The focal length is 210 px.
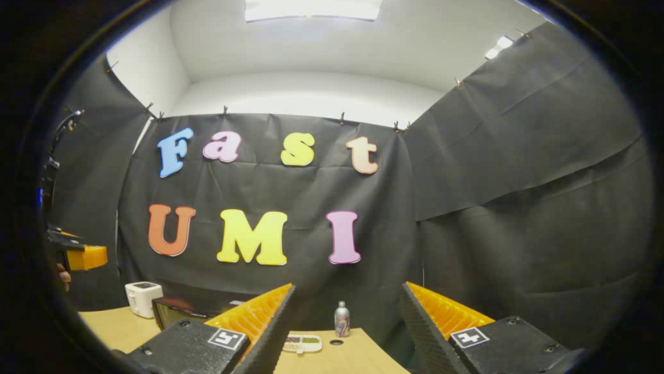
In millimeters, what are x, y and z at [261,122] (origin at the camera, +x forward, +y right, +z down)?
(1256, -465, -489)

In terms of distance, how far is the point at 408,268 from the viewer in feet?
3.308

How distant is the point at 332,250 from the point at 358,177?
0.502 metres

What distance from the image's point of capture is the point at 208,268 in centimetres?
82.9

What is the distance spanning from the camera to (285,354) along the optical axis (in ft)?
1.532

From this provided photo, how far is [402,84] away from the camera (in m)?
2.401

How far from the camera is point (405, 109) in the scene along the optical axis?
2.136m

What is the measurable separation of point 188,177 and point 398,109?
2.141 m

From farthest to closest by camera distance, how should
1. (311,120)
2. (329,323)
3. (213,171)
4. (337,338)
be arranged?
(311,120) > (213,171) > (329,323) > (337,338)

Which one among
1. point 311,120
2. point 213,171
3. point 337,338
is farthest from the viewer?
point 311,120

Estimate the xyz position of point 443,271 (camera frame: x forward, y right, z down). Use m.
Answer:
(0.836, 0.551, 0.465)

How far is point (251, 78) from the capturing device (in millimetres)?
2092

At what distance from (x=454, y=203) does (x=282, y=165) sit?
94.6 cm

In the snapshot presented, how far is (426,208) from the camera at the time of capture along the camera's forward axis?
106.1 centimetres

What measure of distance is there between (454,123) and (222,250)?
4.619ft

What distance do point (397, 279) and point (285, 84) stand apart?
93.40 inches

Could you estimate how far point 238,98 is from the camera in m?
1.902

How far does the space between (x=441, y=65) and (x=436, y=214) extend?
8.142 ft

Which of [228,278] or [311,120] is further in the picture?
[311,120]

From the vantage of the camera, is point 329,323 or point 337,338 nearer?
point 337,338

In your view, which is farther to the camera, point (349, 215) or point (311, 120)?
point (311, 120)

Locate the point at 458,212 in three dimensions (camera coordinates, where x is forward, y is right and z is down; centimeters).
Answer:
(82.2, 58.6, 12.0)

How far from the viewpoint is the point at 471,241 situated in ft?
2.342
